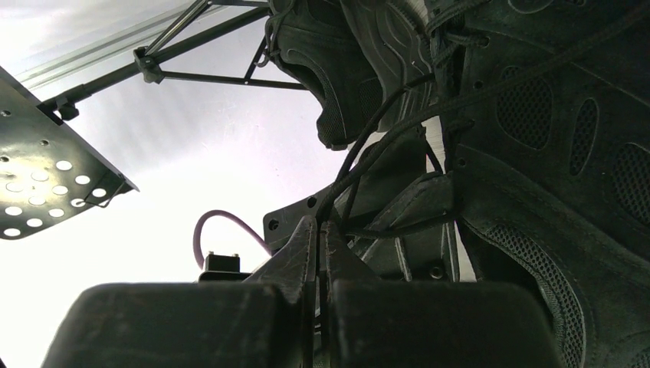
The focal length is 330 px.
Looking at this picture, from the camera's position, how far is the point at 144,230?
78.8 centimetres

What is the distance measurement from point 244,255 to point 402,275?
709mm

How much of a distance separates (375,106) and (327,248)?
205mm

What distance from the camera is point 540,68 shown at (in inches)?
4.71

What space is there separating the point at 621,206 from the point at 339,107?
202 millimetres

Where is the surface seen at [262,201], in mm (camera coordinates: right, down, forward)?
(-158, 39, 817)

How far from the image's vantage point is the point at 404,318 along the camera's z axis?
3.2cm

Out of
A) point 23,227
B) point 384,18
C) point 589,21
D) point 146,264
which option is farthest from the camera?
point 146,264

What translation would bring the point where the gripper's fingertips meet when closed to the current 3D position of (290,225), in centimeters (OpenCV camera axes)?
(-1.9, 0.7, 5.1)

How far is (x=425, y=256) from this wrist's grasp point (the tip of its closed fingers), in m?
0.05

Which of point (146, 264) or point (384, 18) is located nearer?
point (384, 18)

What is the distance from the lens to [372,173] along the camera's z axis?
15.7 cm

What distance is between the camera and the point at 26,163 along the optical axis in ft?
1.85

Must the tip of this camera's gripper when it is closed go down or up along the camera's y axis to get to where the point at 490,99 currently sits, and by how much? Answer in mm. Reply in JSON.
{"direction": "up", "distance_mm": 52}

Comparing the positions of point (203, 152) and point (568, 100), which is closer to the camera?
point (568, 100)

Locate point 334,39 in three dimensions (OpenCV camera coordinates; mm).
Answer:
(6, -120, 273)

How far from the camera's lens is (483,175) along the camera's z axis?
137mm

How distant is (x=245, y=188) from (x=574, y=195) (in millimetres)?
747

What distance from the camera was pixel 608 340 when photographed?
0.12 metres

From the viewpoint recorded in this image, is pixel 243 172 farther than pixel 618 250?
Yes

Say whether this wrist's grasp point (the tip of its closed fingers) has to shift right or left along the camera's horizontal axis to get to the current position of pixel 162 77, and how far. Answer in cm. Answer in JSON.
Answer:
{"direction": "left", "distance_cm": 27.5}

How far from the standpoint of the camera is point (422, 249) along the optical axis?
0.16 metres

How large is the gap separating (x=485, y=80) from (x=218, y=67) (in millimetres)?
759

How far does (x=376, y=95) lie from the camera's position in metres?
0.28

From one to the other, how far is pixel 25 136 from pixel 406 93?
0.61 m

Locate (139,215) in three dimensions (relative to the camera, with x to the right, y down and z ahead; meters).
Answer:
(-0.447, 0.071, 0.784)

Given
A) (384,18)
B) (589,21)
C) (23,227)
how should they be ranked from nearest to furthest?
(589,21) → (384,18) → (23,227)
